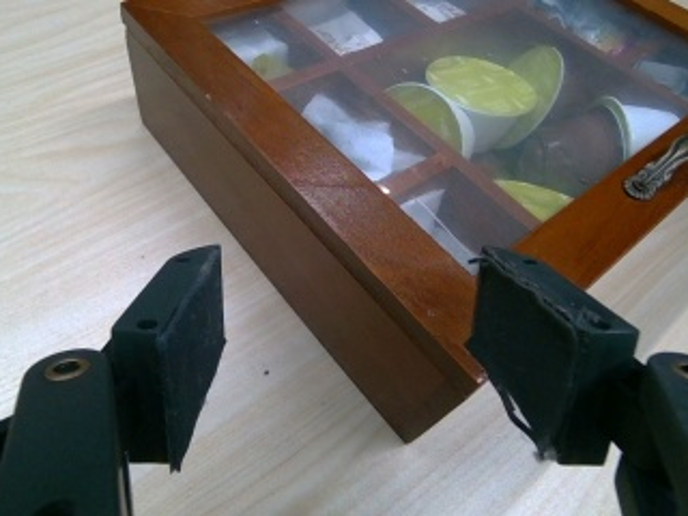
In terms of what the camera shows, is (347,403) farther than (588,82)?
No

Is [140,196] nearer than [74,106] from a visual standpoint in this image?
Yes

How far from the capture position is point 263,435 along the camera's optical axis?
6.09 inches

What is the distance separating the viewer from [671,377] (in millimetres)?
66

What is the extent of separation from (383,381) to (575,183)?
104 mm

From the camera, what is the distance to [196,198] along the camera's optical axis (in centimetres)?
20.7

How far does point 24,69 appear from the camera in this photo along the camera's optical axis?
235mm

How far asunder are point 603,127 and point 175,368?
0.670 feet

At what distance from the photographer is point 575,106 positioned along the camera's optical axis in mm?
213

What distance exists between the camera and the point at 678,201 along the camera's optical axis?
16.9cm

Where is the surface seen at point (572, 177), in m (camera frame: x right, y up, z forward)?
(0.087, 0.031, 0.184)

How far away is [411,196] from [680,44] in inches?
7.94

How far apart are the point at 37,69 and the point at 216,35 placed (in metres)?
0.119

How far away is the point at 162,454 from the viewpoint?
0.223ft

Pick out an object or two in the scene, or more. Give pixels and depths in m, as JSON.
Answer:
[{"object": "metal handle", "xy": [665, 164], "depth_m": 0.174}]

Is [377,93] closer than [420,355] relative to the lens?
No

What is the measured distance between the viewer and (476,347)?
103 millimetres

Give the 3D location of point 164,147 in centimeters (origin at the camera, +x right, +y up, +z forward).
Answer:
(-8.6, 5.3, 21.7)
